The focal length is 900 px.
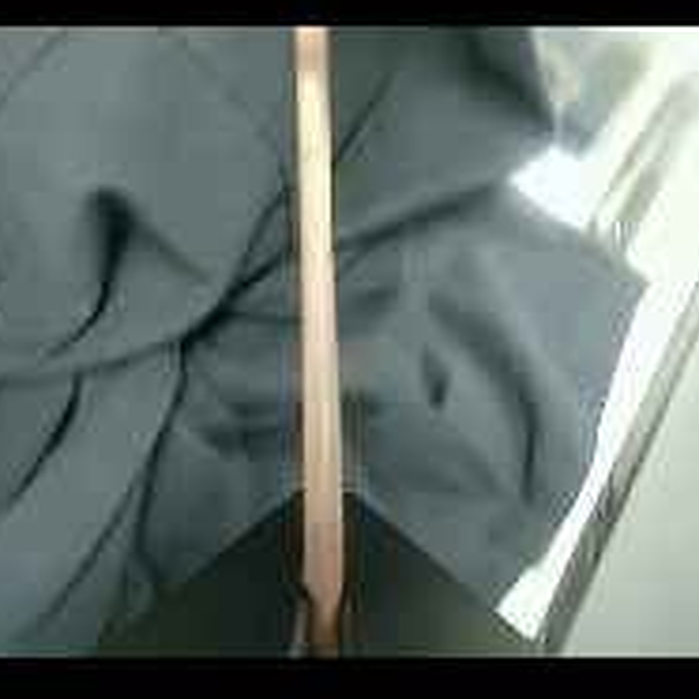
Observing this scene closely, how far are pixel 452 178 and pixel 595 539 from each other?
0.184 meters

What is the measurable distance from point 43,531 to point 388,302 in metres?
0.194

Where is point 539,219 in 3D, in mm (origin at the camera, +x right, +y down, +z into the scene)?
(101, -69, 485)

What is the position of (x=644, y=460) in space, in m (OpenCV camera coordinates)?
(0.141, 0.053, 0.438)

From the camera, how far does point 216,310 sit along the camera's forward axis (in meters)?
0.384

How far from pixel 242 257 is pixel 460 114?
0.145 metres

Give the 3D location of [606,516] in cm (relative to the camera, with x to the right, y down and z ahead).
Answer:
(11.8, 7.7, 41.8)

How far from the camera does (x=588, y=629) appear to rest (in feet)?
1.281

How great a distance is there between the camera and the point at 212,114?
385mm

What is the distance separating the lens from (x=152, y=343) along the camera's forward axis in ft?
1.169

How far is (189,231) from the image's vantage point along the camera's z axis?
0.372 metres

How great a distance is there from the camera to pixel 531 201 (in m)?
0.487

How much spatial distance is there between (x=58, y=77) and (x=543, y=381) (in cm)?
25.4

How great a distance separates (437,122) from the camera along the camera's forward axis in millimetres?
448

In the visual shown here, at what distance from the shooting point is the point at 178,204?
1.220 feet

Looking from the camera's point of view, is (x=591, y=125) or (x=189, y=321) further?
(x=591, y=125)

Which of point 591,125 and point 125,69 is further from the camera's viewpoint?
point 591,125

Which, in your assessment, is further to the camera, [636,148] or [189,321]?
[636,148]

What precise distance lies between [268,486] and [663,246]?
0.922 ft

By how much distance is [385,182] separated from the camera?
1.444 ft

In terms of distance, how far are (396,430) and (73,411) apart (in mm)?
137
